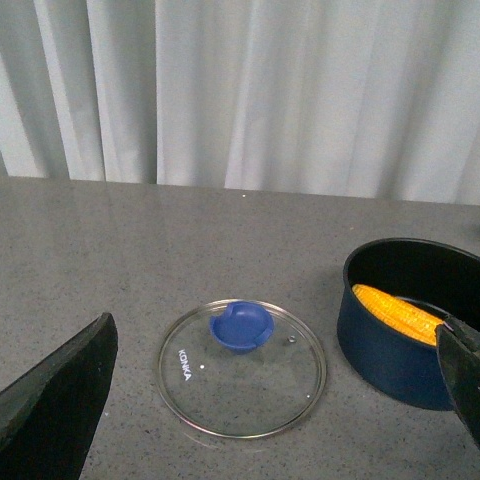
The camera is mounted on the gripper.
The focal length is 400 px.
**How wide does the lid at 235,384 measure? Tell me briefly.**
To fit around the lid at 235,384, the fingers should spread 16.5 cm.

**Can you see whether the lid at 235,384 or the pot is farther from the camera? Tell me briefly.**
Of the two, the lid at 235,384 and the pot, the farther is the pot.

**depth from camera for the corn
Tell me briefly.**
From the lens, the corn is about 37.2 cm away.

